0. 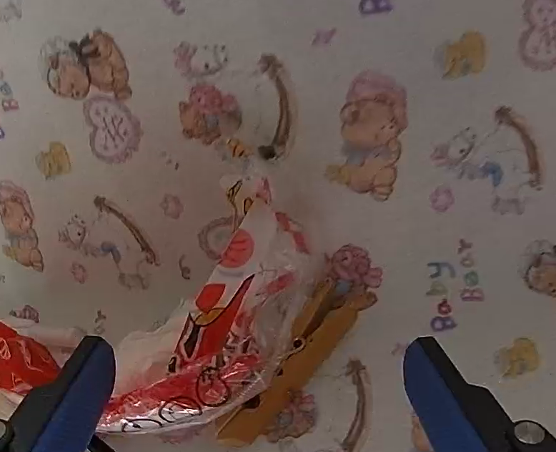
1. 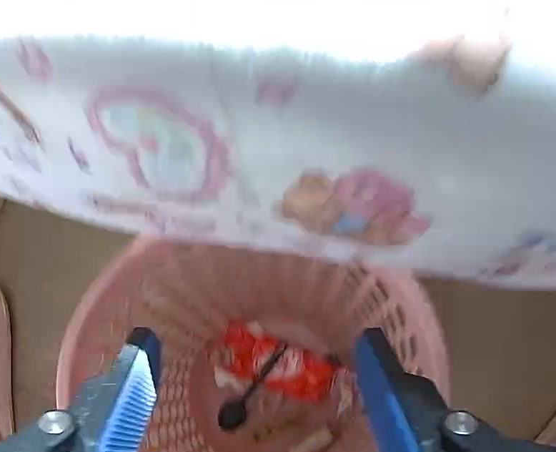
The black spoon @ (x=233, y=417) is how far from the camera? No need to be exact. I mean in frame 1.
~43 centimetres
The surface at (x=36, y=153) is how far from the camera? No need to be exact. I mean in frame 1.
~11 centimetres
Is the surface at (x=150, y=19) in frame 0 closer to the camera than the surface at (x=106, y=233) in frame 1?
yes
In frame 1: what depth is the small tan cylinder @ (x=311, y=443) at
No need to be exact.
~41 centimetres
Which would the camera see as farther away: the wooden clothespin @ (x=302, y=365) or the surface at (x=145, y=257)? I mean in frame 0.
the surface at (x=145, y=257)
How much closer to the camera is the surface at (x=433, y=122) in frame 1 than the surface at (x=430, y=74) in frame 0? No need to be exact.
7 centimetres
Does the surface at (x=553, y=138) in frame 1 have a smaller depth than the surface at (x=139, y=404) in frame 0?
yes
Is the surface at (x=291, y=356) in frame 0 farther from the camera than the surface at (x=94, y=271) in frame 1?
no
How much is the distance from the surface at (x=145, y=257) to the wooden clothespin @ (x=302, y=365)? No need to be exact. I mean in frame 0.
~9 centimetres
